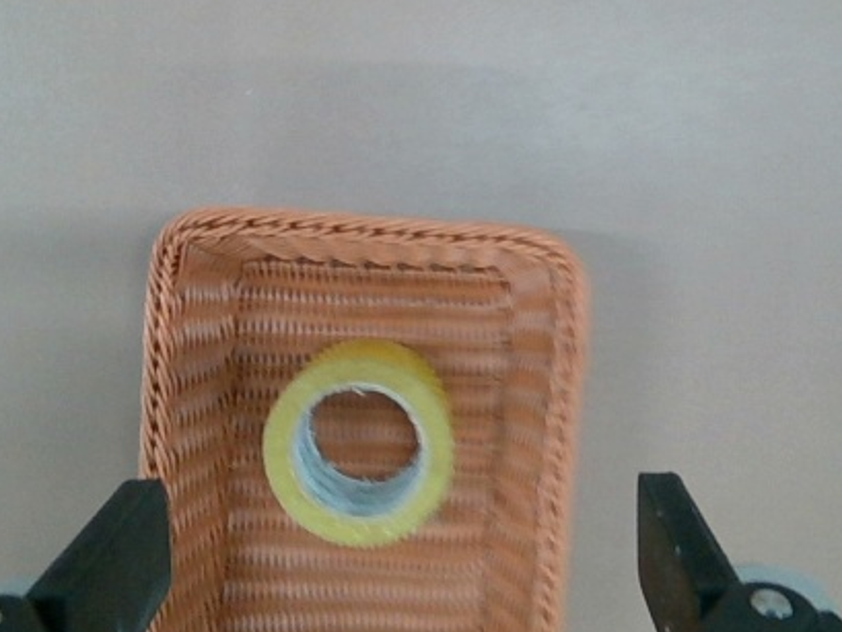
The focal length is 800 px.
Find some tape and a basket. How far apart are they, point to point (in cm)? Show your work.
Tape: at (348, 509), depth ≈ 46.8 cm
Basket: at (447, 608), depth ≈ 51.1 cm
Difference in the image plane ≈ 10.0 cm
Depth difference = 51.1 - 46.8 = 4.3 cm
Total distance = sqrt(difference in the image plane^2 + depth difference^2) = sqrt(10.0^2 + 4.3^2) = 10.9 cm
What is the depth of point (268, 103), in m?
0.490
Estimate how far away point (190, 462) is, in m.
0.476
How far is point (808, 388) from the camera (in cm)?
49.9
